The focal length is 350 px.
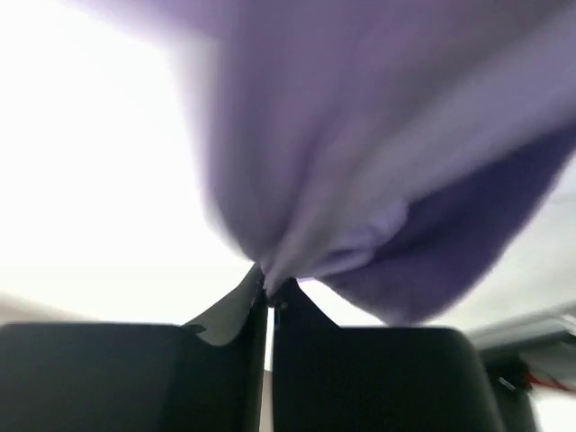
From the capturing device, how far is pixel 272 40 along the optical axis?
0.109 metres

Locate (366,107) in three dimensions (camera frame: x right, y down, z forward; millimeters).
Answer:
(28, -39, 124)

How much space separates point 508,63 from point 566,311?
0.169 meters

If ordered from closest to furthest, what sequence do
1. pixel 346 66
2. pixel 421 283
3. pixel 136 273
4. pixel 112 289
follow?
pixel 346 66
pixel 421 283
pixel 136 273
pixel 112 289

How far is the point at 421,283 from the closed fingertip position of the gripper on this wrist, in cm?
6.6

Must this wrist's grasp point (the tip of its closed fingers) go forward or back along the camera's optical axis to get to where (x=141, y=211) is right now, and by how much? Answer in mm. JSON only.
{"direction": "forward", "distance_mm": 56}

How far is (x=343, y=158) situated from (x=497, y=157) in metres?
0.058

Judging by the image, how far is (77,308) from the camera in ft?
1.301

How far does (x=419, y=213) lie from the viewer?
14.6 cm

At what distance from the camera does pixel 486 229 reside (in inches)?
6.04

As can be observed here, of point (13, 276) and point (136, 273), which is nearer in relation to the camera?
point (136, 273)

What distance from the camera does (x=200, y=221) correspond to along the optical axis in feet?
0.652

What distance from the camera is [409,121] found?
125mm

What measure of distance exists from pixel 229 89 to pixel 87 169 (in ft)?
0.340

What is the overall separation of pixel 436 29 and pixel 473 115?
0.113 feet

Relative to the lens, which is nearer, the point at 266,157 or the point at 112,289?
the point at 266,157

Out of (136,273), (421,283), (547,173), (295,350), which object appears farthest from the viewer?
(136,273)

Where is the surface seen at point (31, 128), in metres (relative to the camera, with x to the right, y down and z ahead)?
(-0.121, -0.043, 0.166)

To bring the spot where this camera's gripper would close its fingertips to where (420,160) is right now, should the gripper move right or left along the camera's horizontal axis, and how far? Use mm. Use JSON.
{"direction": "right", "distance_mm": 57}

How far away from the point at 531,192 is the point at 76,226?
25.9 cm

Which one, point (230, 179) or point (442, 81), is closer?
point (442, 81)

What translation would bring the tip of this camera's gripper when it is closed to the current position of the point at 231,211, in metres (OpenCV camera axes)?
(-0.022, -0.021, 0.029)

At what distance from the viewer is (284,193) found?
15.2 centimetres

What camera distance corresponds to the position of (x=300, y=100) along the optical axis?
0.408ft

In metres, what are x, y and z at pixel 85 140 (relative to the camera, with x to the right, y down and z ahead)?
(-0.096, -0.037, 0.165)

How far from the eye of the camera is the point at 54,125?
16.1cm

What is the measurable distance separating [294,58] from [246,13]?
0.020 m
